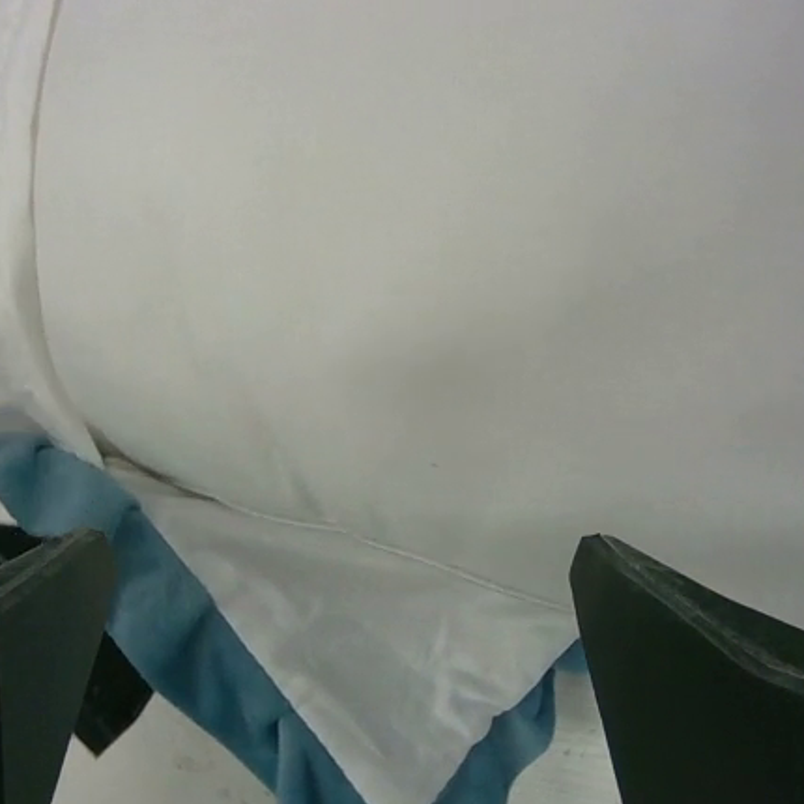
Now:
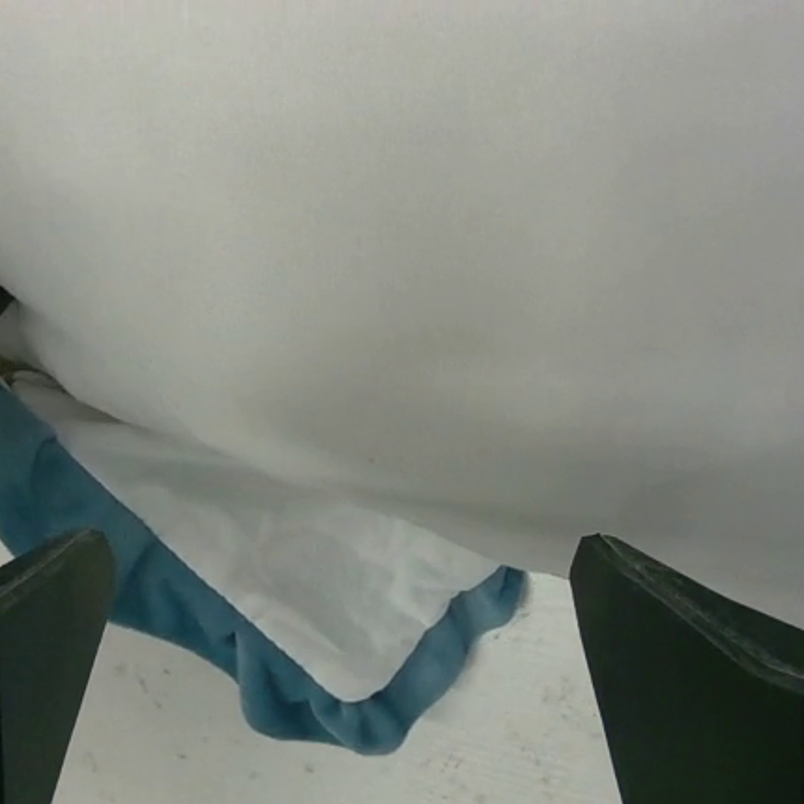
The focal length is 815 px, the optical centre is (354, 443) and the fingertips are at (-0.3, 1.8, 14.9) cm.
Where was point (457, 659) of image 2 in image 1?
[499, 798]
